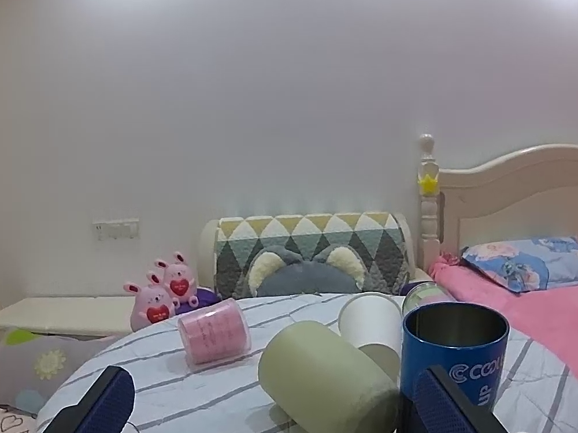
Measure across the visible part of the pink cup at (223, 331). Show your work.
Physical span ≈ 7.4 cm
Endpoints: (184, 345), (247, 324)
Span in pixels = √((247 - 184)² + (345 - 324)²) = 66 px
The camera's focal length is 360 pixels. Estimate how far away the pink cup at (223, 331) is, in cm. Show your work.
Distance from the camera = focal length × physical span / span in pixels = 360 × 7.4 / 66 = 40.4 cm
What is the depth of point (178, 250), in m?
1.44
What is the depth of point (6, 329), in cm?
116.4
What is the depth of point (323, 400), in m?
0.23
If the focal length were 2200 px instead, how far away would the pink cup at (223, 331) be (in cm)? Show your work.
Distance from the camera = focal length × physical span / span in pixels = 2200 × 7.4 / 66 = 246.7 cm
